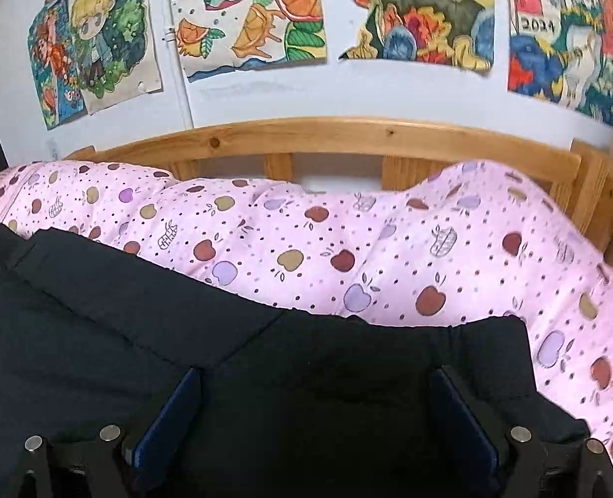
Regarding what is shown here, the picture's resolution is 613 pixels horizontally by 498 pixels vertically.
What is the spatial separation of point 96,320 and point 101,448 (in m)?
0.119

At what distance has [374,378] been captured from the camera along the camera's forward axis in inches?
4.79

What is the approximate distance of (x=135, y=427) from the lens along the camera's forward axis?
0.068 metres

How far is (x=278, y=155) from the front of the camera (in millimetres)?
478

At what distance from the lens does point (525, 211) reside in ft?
0.616

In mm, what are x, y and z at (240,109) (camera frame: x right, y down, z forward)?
(-118, -252, 501)

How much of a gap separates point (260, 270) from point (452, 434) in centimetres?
15.7

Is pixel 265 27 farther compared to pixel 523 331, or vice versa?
pixel 265 27

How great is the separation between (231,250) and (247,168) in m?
0.349

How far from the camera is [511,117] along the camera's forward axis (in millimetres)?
377

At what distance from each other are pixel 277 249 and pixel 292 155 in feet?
0.987

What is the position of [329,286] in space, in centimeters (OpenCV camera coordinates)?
(1.4, 2.4, 19.3)

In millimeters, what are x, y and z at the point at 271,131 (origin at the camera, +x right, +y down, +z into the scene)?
(-55, -184, 452)

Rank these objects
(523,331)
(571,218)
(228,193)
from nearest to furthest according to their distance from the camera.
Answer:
(523,331) < (228,193) < (571,218)

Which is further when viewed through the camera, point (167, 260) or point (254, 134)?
point (254, 134)

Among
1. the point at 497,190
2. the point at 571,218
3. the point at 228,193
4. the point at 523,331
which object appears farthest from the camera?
the point at 571,218

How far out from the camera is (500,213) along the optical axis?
187mm

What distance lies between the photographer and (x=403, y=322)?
0.521 feet

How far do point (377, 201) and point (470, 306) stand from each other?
0.435ft

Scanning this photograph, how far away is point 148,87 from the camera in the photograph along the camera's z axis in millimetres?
498

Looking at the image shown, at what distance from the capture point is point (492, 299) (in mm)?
146

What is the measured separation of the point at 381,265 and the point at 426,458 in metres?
0.125
